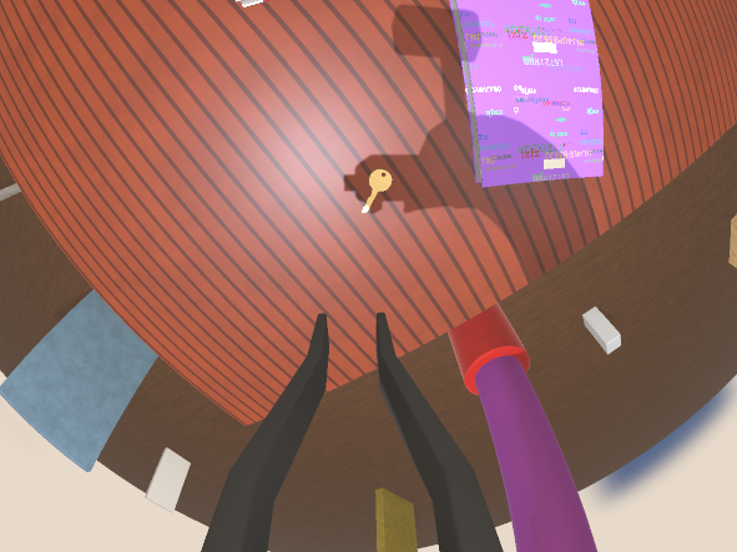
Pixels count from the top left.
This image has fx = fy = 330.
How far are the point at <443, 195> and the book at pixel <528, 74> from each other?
roughly 0.137 m
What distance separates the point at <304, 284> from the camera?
roughly 0.332 m
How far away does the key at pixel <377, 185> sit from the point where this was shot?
roughly 0.281 m
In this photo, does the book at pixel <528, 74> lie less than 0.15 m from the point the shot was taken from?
nope
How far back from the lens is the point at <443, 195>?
roughly 0.289 m
